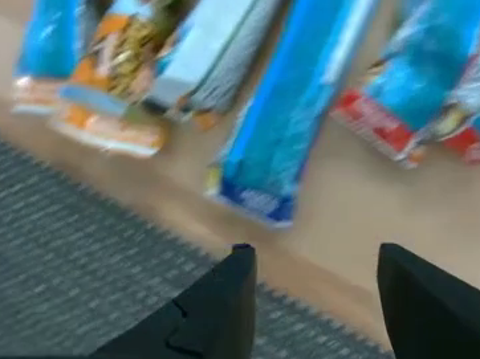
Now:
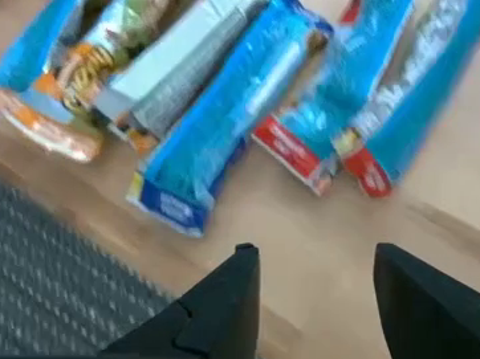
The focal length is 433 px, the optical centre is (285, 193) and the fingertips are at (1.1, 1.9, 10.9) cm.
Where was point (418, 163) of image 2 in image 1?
out of view
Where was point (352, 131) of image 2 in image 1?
[455, 110]
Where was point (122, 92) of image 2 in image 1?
[178, 77]
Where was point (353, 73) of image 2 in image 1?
[452, 15]
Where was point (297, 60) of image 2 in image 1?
out of view
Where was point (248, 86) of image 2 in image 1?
[322, 49]
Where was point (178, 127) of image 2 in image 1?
[249, 110]
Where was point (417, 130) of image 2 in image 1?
out of view
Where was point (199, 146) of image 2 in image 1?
[277, 134]
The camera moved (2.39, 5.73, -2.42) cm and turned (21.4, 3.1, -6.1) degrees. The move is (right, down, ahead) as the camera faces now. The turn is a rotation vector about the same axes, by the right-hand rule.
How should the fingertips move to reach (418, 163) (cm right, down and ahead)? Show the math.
In image 1: out of view, so can't triangulate
Depth ≈ 19.5 cm
Right of the camera = (x − centre x) × depth ÷ focal length = (418 − 285) × 19.5 ÷ 433 = 6.0 cm
Down from the camera = (y − centre y) × depth ÷ focal length = (163 − 193) × 19.5 ÷ 433 = -1.4 cm
Offset = (right, down, depth) − fingertips = (6.0, -1.4, 19.5) − (1.1, 1.9, 10.9) = (4.9, -3.3, 8.6) cm
Would closing now pinch that exact spot? no
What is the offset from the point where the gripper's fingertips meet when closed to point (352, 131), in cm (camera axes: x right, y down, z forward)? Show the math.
In image 1: (455, 110)
Lens distortion: small
With the camera's turn undone = (455, 110) rotated by (-21.4, -3.1, 6.1) degrees = (428, 291)
Disparity in y = 291 − 131 = 160 px
Pixels from centre = 291 − 193 = 98 px
Depth = (focal length × move down − pixels from centre × move ahead) ÷ disparity = (433 × 5.73 − 98 × (-2.42)) ÷ 160 = (2481.09 − (-237.16)) ÷ 160 = 2718.25 ÷ 160 = 17.0 cm
Right of the camera = (x − centre x) × depth ÷ focal length = (352 − 285) × 17.0 ÷ 433 = 2.6 cm
Down from the camera = (y − centre y) × depth ÷ focal length = (131 − 193) × 17.0 ÷ 433 = -2.4 cm
Offset = (right, down, depth) − fingertips = (2.6, -2.4, 17.0) − (1.1, 1.9, 10.9) = (1.5, -4.3, 6.1) cm
Would closing now pinch that exact spot? no
